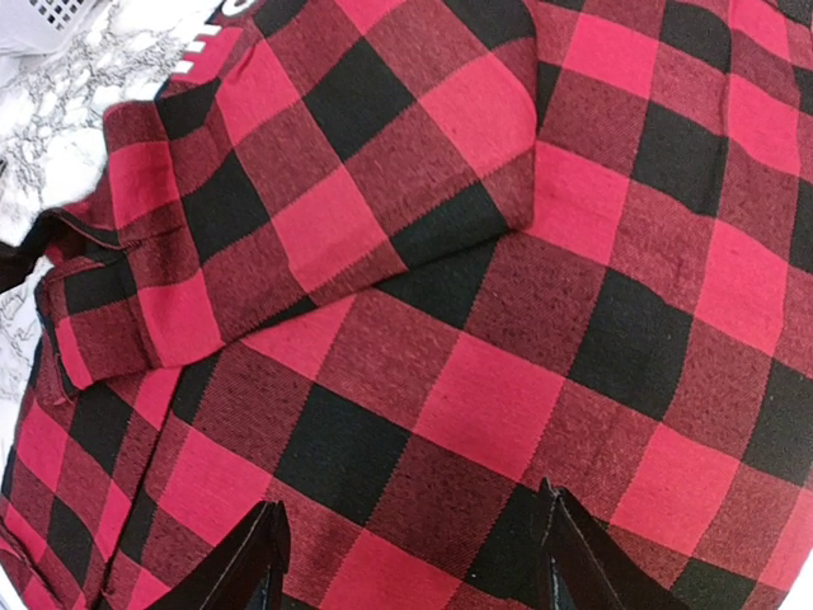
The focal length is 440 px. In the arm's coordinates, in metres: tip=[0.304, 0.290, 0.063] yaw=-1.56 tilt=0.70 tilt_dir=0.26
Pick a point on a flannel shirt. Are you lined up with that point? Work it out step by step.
Flannel shirt: at (413, 259)
Going straight down, the gripper lands at: (428, 484)
Offset right in the image ≈ -0.003 m
Offset up in the image ≈ 0.078 m
Image right, in the arm's axes = (cos(yaw), sin(yaw)) = (cos(-1.56), sin(-1.56)) = (0.011, -1.000)
Image up, in the arm's axes = (-sin(yaw), cos(yaw)) = (1.000, 0.011)
Move = offset right × image right + offset up × image up = -0.003 × (0.011, -1.000) + 0.078 × (1.000, 0.011) = (0.078, 0.004) m
New position = tip + move = (0.304, 0.290) + (0.078, 0.004) = (0.382, 0.294) m
Distance to move = √(0.078² + 0.004²) = 0.078 m
Lined up (within 0.02 m)? 0.078 ≥ 0.02, so no
